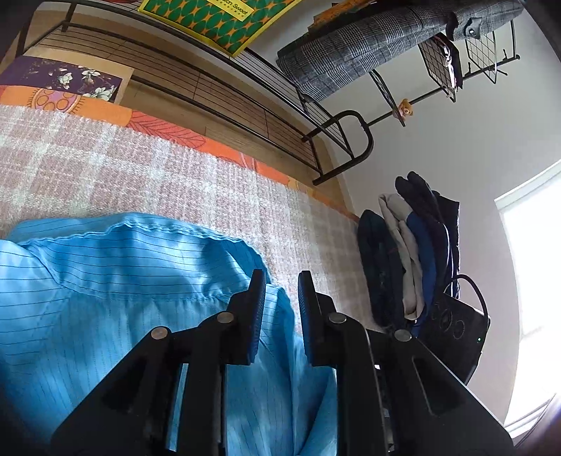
Input: what depth is the spot at (333, 148) at
Output: From the viewpoint of this photo, the spot at (333, 148) is 1439 millimetres away.
Input: Q: distance between the spot at (457, 185) and the spot at (237, 349)?
Output: The real-world distance between the spot at (457, 185) and the spot at (237, 349) is approximately 1274 millimetres.
Input: Can you tell if the spot at (237, 349) is closer to the camera than the spot at (457, 185)? Answer yes or no.
Output: Yes
Input: Quick one: depth of the spot at (350, 236)?
Output: Seen from the camera, the spot at (350, 236) lies at a depth of 356 millimetres.
Input: Who is nearer to the camera, the spot at (392, 222) or the spot at (301, 189)?
Output: Of the spot at (392, 222) and the spot at (301, 189), the one in front from the camera's view is the spot at (301, 189).
Input: How far away does the spot at (171, 295) sit from the point where this was shot?
Output: The depth of the spot at (171, 295) is 110 millimetres.
